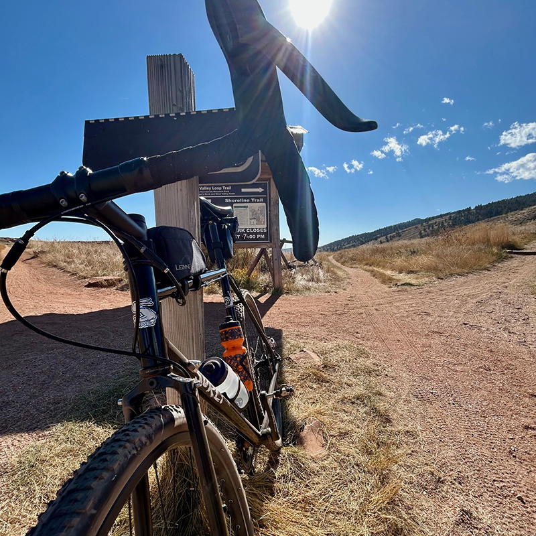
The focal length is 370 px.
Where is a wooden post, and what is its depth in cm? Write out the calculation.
Position in the image: (176, 199)
Opposite edges: (168, 54), (176, 403)
Apparent size = sqrt((176 - 168)**2 + (403 - 54)**2) = 349 px
Actual size ~ 113.0 cm
Distance = focal length * actual size / apparent size = 370 * 113.0 / 349 = 119.8 cm
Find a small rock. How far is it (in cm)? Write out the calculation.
Position in the image: (312, 438)
Opposite edges: (309, 417), (315, 458)
Apparent size = sqrt((315 - 309)**2 + (458 - 417)**2) = 41 px
Actual size ~ 14.6 cm
Distance = focal length * actual size / apparent size = 370 * 14.6 / 41 = 131.8 cm
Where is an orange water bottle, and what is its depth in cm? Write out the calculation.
Position in the image: (236, 350)
Opposite edges: (225, 317), (248, 390)
Apparent size = sqrt((248 - 225)**2 + (390 - 317)**2) = 77 px
Actual size ~ 23.7 cm
Distance = focal length * actual size / apparent size = 370 * 23.7 / 77 = 113.9 cm
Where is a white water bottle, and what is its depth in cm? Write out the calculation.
Position in the image: (225, 381)
Opposite edges: (206, 360), (246, 405)
Apparent size = sqrt((246 - 206)**2 + (405 - 360)**2) = 60 px
Actual size ~ 14.2 cm
Distance = focal length * actual size / apparent size = 370 * 14.2 / 60 = 87.6 cm
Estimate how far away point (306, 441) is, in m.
1.29
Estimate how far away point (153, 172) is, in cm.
56.7
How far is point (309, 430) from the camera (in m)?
1.33
